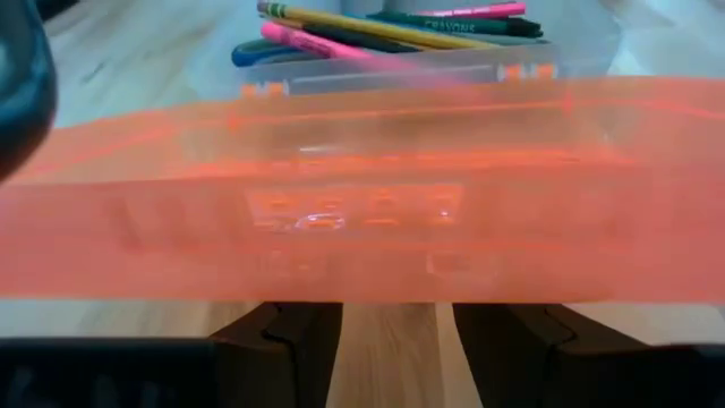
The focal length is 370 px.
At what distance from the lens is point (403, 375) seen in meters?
0.114

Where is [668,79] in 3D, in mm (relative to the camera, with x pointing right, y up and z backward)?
(176, 74, -210)

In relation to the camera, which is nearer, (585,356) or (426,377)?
(585,356)

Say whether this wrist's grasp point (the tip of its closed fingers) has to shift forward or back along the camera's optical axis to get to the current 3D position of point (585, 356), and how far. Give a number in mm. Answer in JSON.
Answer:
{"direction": "back", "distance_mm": 58}

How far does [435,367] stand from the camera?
11.5 centimetres

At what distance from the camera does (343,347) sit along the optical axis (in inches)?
4.82

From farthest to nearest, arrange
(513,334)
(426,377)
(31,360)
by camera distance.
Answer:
(426,377), (513,334), (31,360)

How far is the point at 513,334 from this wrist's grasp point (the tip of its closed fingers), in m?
0.045

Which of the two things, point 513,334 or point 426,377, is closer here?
point 513,334

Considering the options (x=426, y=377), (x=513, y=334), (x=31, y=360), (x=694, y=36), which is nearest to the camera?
(x=31, y=360)

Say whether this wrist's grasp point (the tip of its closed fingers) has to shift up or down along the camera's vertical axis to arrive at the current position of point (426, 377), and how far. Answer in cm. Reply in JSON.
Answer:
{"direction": "down", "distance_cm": 3.4}

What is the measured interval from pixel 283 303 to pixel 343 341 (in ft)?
0.188

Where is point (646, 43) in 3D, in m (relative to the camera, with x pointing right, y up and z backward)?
(0.190, 0.111, -0.245)

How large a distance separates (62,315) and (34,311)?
1.4 cm

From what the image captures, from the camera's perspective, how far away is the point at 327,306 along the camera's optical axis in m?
0.080

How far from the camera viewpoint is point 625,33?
0.844 ft

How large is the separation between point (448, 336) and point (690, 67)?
0.231m

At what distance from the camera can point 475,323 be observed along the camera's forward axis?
86 mm

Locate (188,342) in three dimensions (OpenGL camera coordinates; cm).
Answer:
(-1.7, -1.3, -3.6)

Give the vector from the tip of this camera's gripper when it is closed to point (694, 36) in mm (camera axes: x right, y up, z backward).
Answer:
(210, 133, -133)

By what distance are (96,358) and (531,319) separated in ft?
0.211

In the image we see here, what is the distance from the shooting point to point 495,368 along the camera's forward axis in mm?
77

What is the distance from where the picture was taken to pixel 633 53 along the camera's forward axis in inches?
9.34

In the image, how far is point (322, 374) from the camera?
77 millimetres

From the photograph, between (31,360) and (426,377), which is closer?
(31,360)
